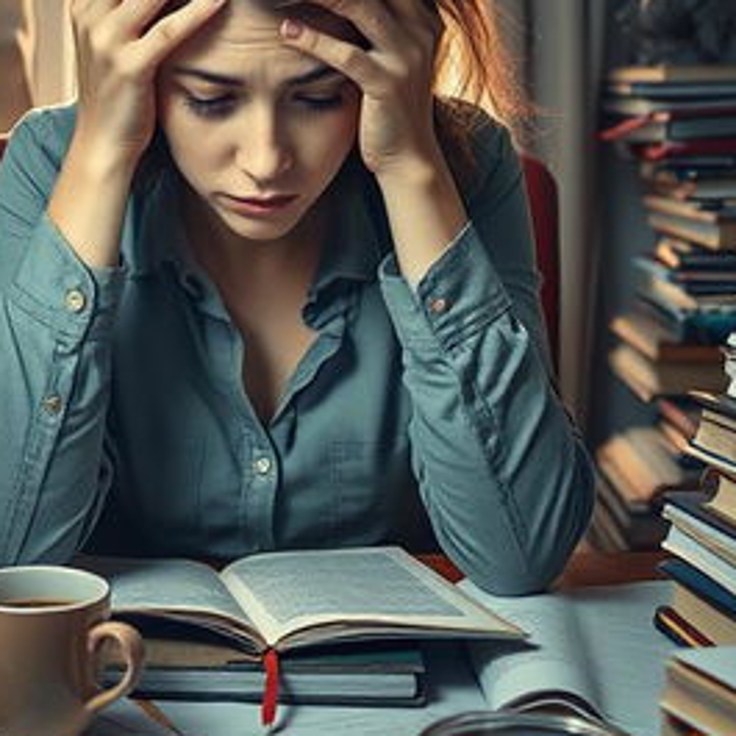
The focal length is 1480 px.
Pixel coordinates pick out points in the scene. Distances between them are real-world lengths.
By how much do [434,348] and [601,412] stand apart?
1316 mm

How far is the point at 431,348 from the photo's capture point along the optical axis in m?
1.21

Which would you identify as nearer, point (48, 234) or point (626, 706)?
point (626, 706)

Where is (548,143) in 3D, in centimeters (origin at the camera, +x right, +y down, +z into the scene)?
(28, -35, 232)

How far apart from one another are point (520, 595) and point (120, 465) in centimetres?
39

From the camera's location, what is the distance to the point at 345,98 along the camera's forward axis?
4.08ft

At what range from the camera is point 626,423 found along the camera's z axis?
8.12ft

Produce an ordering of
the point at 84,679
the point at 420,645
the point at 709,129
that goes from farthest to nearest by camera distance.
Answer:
1. the point at 709,129
2. the point at 420,645
3. the point at 84,679

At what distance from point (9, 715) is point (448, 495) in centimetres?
46

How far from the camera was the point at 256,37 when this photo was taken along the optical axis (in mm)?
1188

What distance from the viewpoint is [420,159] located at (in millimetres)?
1236

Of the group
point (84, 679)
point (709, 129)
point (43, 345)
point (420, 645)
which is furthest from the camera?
point (709, 129)

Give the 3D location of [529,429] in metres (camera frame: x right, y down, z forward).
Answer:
(0.13, 0.05, 1.21)

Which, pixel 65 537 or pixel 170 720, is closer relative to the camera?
pixel 170 720

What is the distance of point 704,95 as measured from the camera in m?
2.06

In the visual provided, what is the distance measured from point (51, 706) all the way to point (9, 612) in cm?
6

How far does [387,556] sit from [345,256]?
347mm

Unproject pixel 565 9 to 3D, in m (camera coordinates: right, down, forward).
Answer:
(0.30, -0.55, 2.28)

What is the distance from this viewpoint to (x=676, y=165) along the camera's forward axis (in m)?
2.10

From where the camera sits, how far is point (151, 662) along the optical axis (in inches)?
36.9

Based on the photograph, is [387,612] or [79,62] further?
[79,62]

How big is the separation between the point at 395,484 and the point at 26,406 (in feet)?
1.21

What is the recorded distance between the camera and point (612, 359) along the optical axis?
242 centimetres
